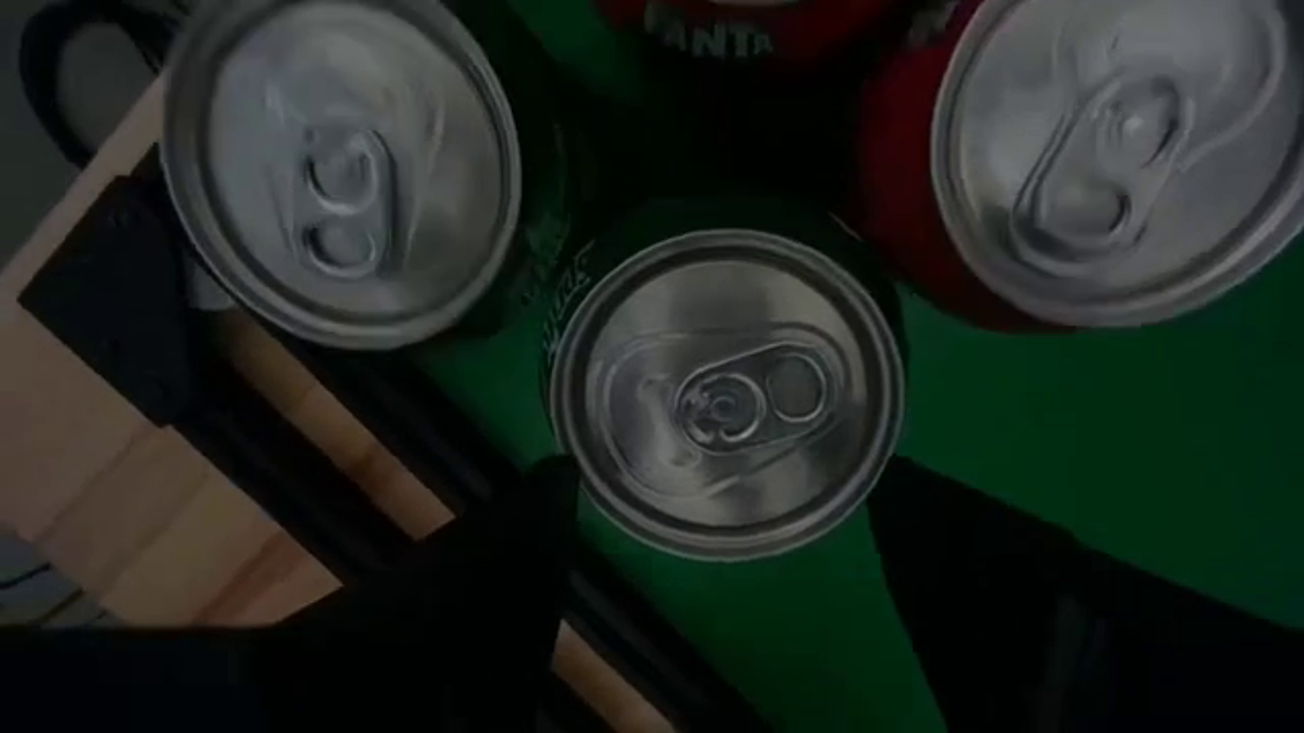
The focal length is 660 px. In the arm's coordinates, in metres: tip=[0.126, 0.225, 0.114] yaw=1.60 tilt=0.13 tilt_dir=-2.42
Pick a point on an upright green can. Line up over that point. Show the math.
Upright green can: at (726, 393)
Where the gripper would land: (717, 484)
Offset right in the picture ≈ 0.000 m
Offset up in the picture ≈ 0.016 m
Picture right, in the arm's axes = (cos(yaw), sin(yaw)) = (cos(1.60), sin(1.60)) = (-0.029, 1.000)
Picture up, in the arm's axes = (-sin(yaw), cos(yaw)) = (-1.000, -0.029)
Move = offset right × picture right + offset up × picture up = 0.000 × (-0.029, 1.000) + 0.016 × (-1.000, -0.029) = (-0.016, 0.000) m
Target = tip + move = (0.126, 0.225) + (-0.016, 0.000) = (0.110, 0.225) m
Length of the move = √((-0.016)² + 0.000²) = 0.016 m
Already lined up (within 0.02 m)? 0.016 < 0.02, so yes
